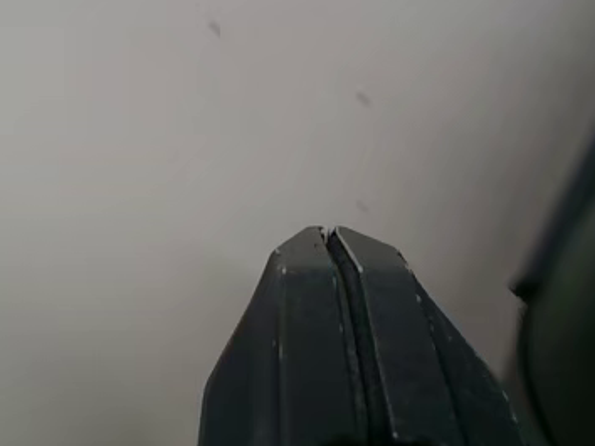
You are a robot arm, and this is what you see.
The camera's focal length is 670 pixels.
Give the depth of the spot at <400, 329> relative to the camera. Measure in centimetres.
approx. 7 cm
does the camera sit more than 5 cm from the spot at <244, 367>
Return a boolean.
true
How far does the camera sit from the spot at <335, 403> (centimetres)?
approx. 6 cm
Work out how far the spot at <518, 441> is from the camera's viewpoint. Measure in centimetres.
approx. 6 cm
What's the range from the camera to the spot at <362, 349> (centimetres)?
approx. 7 cm
